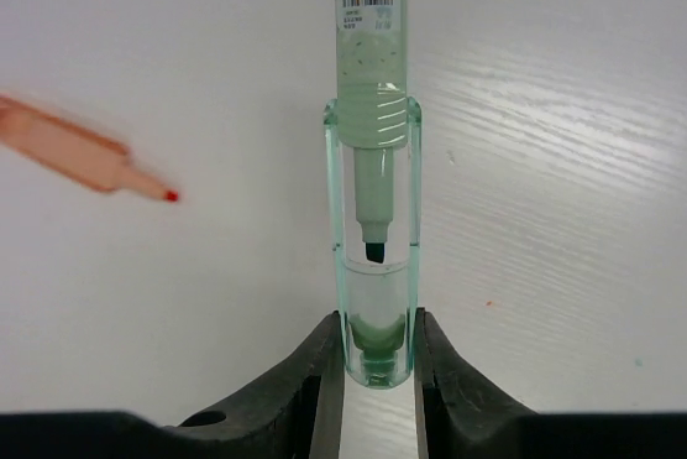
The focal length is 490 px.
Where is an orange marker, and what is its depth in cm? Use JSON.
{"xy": [94, 160], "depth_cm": 24.0}
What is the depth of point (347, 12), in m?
0.127
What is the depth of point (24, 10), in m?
0.246
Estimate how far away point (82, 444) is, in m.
0.033
